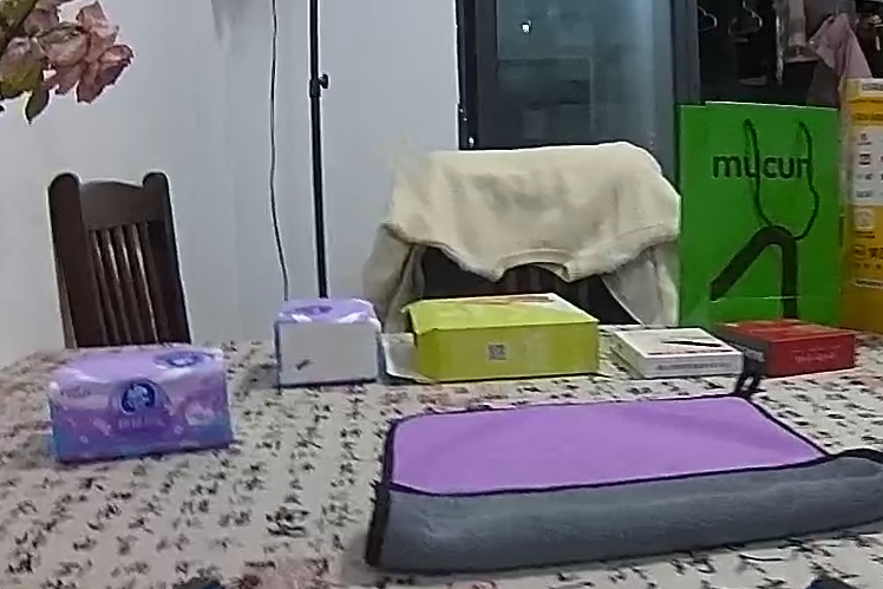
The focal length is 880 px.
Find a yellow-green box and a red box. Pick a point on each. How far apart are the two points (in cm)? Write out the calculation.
Yellow-green box: pixel (460, 335), depth: about 82.8 cm
Red box: pixel (795, 346), depth: about 82.6 cm
Gap in the image plane: about 32.2 cm
Depth gap = 82.8 - 82.6 = 0.2 cm
Straight-line distance = sqrt(gap in the image plane^2 + depth gap^2) = sqrt(32.2^2 + 0.2^2) = 32.2 cm
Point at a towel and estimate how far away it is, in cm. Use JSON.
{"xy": [579, 213], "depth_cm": 182.6}
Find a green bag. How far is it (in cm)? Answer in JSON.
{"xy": [762, 208], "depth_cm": 96.5}
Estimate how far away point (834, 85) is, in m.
3.120
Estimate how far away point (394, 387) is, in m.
0.817
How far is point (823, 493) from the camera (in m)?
0.459
